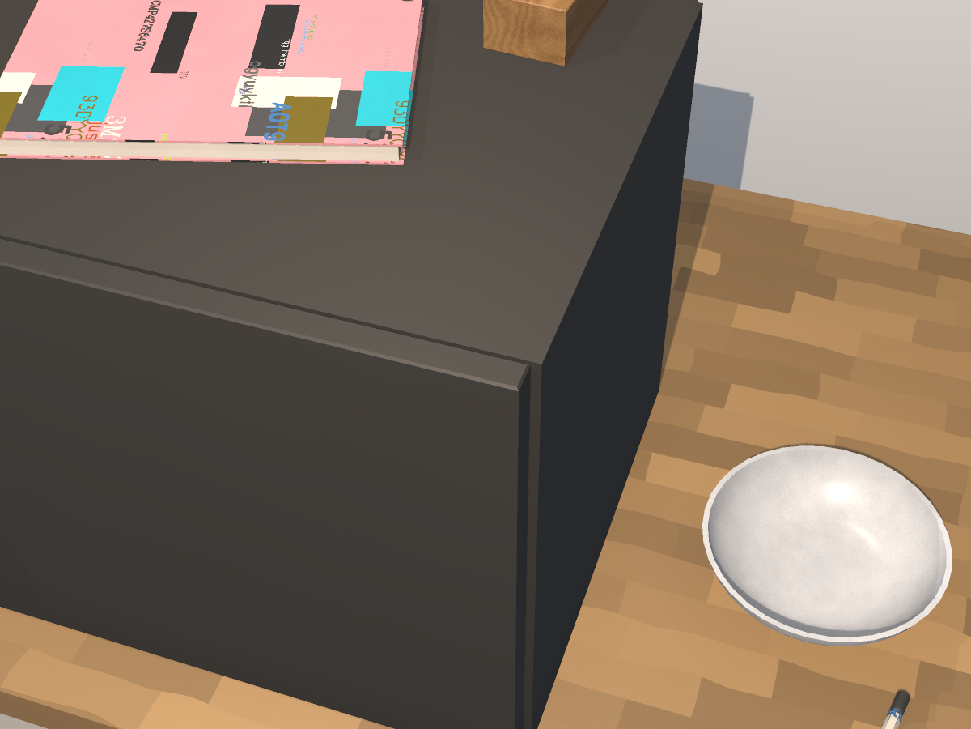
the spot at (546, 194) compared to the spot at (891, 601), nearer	The spot at (546, 194).
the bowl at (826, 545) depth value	31.5 inches.
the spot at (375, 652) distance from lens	26.6 inches.
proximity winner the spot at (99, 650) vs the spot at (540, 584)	The spot at (540, 584).
